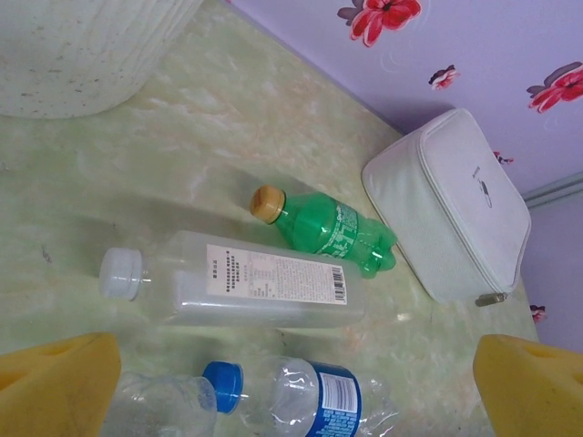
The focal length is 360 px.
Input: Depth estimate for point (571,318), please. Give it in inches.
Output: Maybe 27.5 in.
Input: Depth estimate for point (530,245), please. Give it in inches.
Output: Maybe 31.5 in.
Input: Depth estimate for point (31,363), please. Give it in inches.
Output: Maybe 2.8 in.
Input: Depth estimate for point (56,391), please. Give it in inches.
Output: Maybe 2.7 in.
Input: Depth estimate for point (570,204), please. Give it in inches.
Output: Maybe 30.0 in.
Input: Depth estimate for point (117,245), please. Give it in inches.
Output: Maybe 9.8 in.
